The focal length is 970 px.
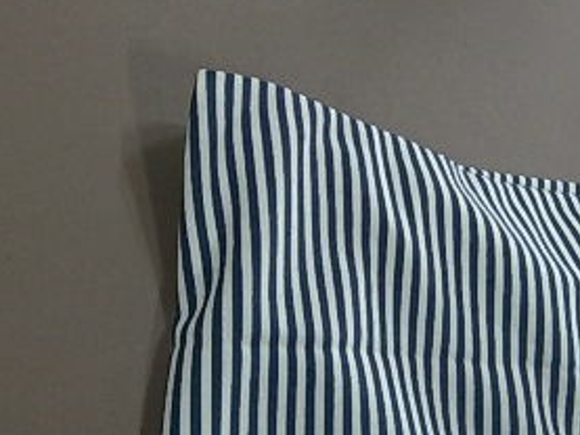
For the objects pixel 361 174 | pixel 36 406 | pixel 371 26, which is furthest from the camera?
pixel 371 26

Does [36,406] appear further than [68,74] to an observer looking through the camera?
No

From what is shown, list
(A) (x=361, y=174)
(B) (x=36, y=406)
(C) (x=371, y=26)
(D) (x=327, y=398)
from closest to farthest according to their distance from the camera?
(B) (x=36, y=406) → (D) (x=327, y=398) → (A) (x=361, y=174) → (C) (x=371, y=26)

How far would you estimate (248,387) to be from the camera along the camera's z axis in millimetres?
304

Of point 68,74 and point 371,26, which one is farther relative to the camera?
point 371,26

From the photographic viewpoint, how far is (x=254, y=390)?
1.001 ft

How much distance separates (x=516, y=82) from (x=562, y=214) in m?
0.058

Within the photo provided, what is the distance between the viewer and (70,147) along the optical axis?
0.309 m

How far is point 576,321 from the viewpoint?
0.360 meters

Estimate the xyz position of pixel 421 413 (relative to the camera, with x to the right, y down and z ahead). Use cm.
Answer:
(4.4, 6.5, 32.9)

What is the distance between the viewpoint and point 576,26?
421 mm

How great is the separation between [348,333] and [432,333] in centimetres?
3.5

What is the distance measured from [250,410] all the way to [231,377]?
1.3 cm

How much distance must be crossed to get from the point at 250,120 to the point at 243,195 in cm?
2.6

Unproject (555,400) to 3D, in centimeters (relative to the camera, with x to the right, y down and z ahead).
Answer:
(9.4, 6.4, 34.9)

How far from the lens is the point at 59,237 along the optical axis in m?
0.300

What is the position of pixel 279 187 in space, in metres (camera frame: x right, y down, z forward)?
(-0.003, -0.010, 0.319)

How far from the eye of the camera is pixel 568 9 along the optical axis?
0.422 metres

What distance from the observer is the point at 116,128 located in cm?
31.8

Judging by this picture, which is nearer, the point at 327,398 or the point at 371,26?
the point at 327,398

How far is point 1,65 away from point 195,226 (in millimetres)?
80

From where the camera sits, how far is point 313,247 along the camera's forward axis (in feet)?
1.065

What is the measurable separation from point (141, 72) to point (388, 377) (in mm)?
131
